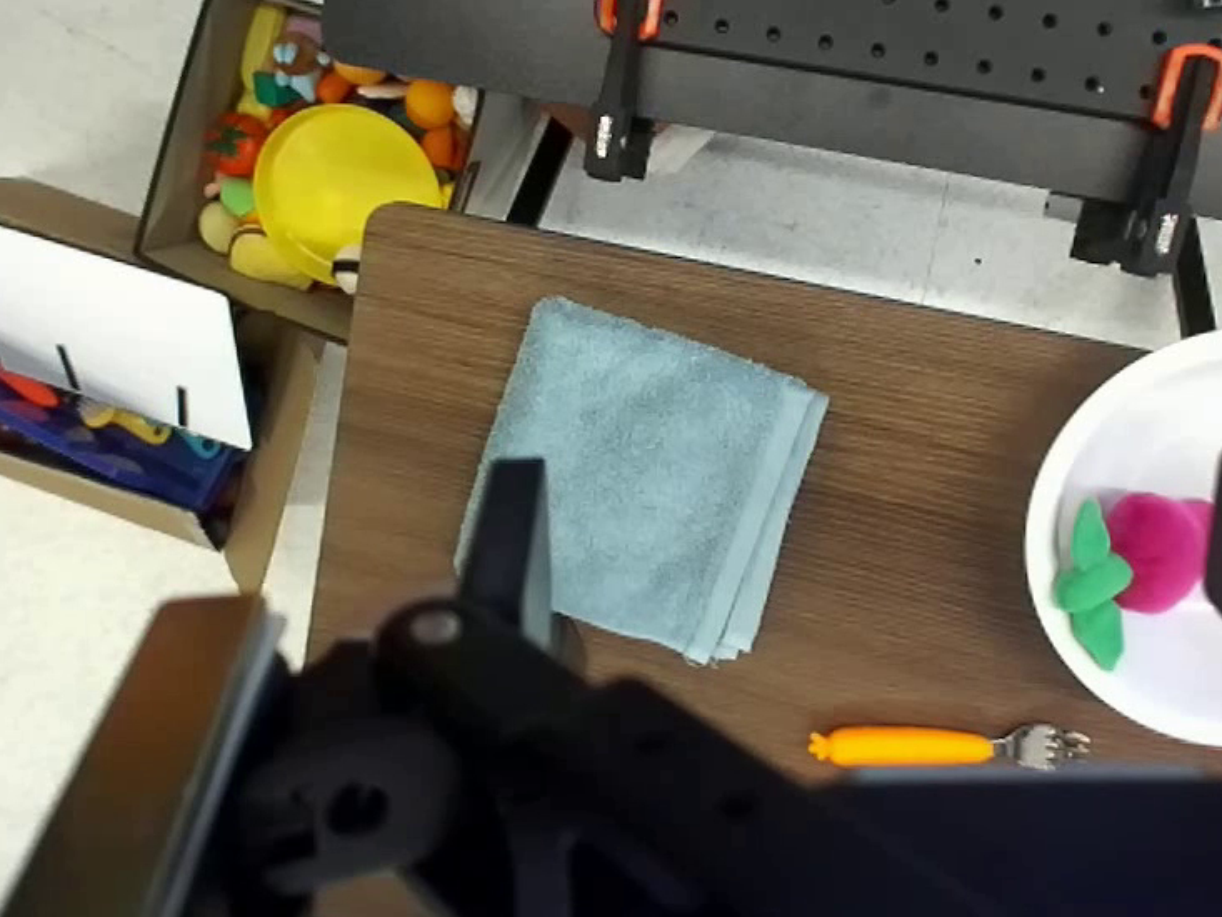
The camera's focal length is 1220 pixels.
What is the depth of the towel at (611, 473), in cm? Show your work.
True size: about 16.6 cm
Endpoints: (490, 433), (783, 531)
Size in pixels = sqrt((783 - 490)^2 + (531 - 433)^2) = 309 px
Distance = focal length * true size / size in pixels = 1220 * 16.6 / 309 = 65.5 cm
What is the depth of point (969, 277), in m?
1.30
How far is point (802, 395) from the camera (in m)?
0.61
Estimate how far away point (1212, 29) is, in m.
0.58
